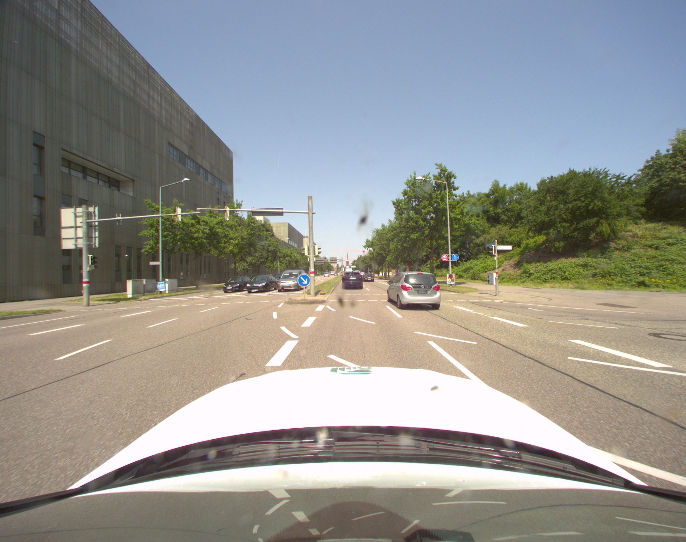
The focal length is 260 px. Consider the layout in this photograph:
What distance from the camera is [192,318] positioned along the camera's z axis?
9.08 meters

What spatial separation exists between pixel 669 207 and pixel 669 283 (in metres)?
15.6

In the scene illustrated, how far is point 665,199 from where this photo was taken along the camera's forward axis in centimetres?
2544

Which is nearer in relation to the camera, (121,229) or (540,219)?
(540,219)

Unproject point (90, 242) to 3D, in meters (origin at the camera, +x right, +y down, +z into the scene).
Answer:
(-16.19, -1.66, 16.13)

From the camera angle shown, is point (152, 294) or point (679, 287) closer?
point (679, 287)

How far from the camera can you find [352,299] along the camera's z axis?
1426 centimetres

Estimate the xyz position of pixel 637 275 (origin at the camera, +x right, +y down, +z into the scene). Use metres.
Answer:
(20.76, 0.42, 18.36)

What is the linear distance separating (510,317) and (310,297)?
10.2m

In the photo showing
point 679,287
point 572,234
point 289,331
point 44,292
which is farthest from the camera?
point 572,234

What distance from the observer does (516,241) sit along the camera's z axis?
106ft

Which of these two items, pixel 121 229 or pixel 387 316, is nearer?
pixel 387 316

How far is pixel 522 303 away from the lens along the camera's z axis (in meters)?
12.4

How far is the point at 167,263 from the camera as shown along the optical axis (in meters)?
33.8

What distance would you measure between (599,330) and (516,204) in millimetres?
38582

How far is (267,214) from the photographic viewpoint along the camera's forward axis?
16.2m

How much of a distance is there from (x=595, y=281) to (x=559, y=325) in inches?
698

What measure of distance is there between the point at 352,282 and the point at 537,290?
1345 cm

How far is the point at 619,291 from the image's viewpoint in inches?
609

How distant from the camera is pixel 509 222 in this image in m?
40.3

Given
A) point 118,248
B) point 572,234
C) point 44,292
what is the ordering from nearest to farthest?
point 44,292 → point 572,234 → point 118,248

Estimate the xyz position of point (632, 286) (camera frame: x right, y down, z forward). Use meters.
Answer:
(19.57, 1.13, 17.64)

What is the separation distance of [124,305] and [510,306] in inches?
842
